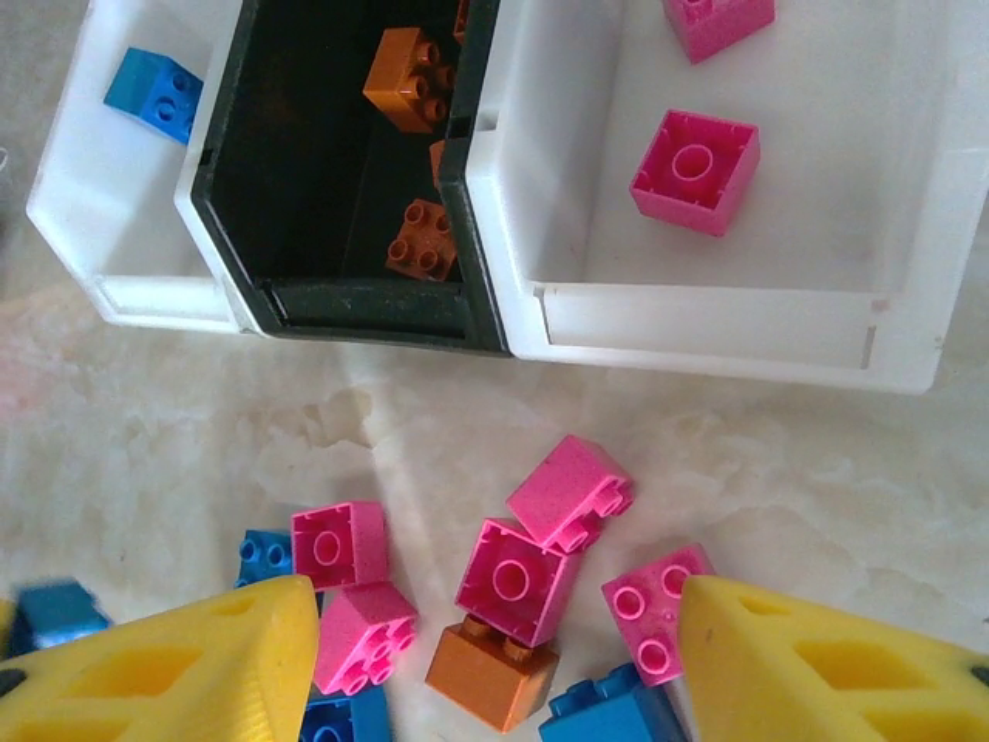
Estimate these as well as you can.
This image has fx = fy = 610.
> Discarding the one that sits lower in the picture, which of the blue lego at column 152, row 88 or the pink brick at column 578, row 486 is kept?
the blue lego
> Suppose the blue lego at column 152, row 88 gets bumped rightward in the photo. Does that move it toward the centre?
yes
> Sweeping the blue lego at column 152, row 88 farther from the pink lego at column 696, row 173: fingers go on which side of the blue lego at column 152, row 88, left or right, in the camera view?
right
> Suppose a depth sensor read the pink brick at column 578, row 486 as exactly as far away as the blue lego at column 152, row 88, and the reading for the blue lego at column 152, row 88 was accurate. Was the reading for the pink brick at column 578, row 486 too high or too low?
too high
